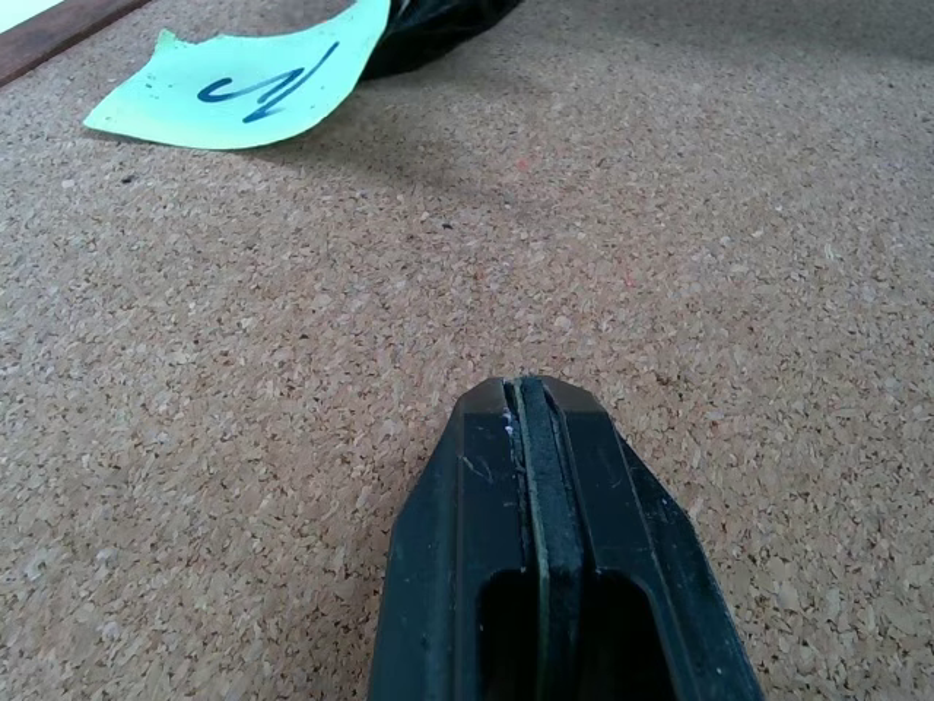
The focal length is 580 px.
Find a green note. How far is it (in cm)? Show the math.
Location: (222, 91)
Endpoints: (97, 106), (365, 64)
Size in the image = sqrt((365 - 97)**2 + (106 - 64)**2) = 271 px
True size ~ 7.4 cm
Distance from the camera = focal length * true size / size in the image = 580 * 7.4 / 271 = 15.8 cm
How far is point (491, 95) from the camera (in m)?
0.164
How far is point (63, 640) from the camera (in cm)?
8.4
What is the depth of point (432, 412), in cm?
10.7
